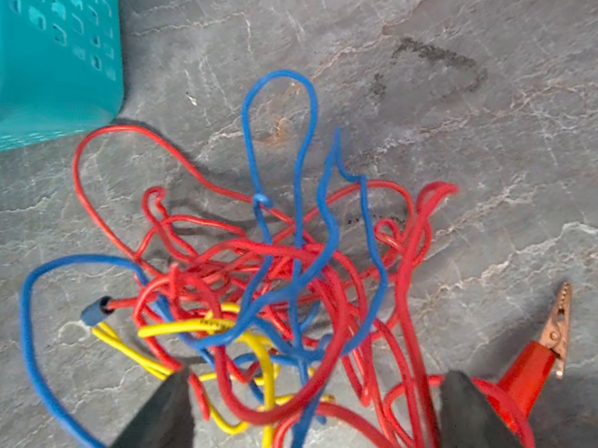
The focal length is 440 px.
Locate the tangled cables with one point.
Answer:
[277, 285]

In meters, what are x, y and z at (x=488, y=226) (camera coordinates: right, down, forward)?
(0.078, 0.000, 0.182)

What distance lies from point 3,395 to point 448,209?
0.792 ft

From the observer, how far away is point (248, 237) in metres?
0.21

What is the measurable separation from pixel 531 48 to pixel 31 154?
259 mm

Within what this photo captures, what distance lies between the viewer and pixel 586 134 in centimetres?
17.1

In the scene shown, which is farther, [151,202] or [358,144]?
[151,202]

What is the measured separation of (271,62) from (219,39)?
0.03 meters

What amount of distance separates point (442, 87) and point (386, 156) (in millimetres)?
37

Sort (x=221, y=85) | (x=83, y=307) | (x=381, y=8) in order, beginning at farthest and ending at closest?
1. (x=83, y=307)
2. (x=221, y=85)
3. (x=381, y=8)

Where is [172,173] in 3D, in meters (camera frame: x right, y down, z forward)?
(-0.063, -0.025, 0.223)

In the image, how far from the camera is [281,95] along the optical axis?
20.6 centimetres

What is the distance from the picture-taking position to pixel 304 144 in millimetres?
203

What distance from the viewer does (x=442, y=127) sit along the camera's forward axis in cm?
18.6

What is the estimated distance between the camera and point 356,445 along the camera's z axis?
20.1cm

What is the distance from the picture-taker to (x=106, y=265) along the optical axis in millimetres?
234

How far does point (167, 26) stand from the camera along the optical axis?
0.22 metres

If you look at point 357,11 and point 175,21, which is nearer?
point 357,11
